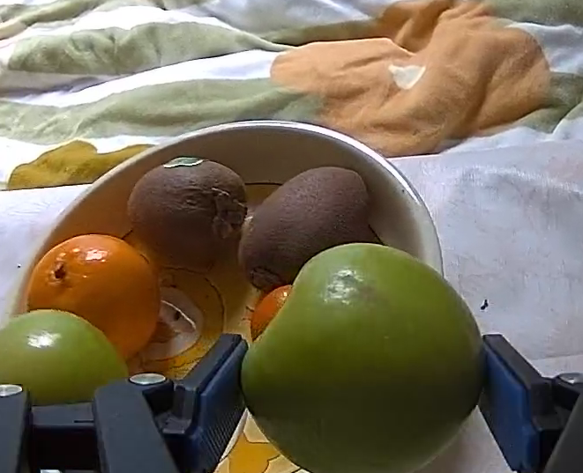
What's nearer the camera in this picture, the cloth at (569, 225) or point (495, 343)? point (495, 343)
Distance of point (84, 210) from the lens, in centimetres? around 32.7 centimetres
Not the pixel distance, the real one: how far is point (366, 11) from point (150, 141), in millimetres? around 284 millimetres
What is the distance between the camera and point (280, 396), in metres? around 0.121 metres
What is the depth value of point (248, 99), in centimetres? around 66.2 centimetres
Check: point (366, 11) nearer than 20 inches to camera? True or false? false
